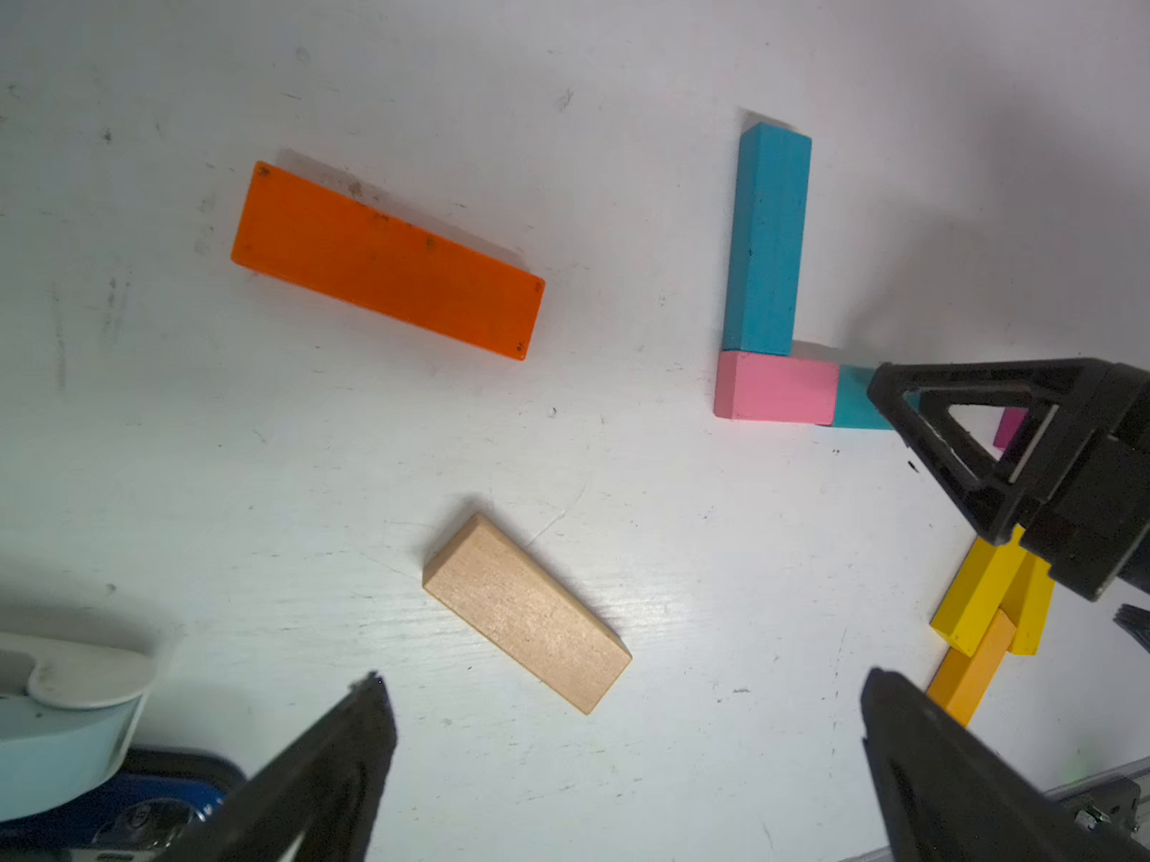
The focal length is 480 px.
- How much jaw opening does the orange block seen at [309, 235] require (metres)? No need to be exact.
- 0.03 m
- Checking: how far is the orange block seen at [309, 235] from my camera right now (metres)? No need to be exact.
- 0.15 m
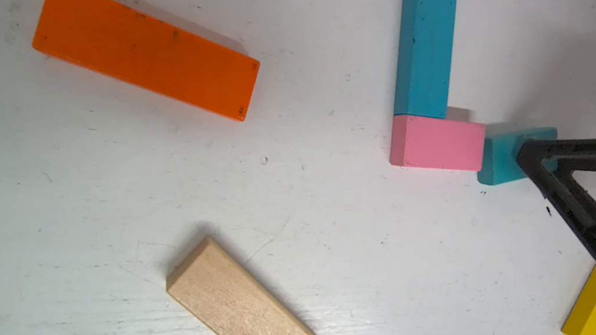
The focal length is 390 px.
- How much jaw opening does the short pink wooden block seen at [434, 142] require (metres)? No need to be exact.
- 0.03 m
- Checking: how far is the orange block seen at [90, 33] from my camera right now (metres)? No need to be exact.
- 0.16 m
